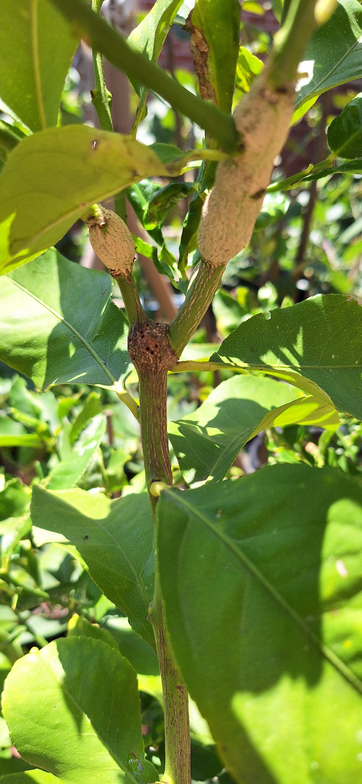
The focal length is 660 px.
Looking at this photo, what's the depth of the green leaf at <235, 423> in mm? Leave out the unit. -> 261
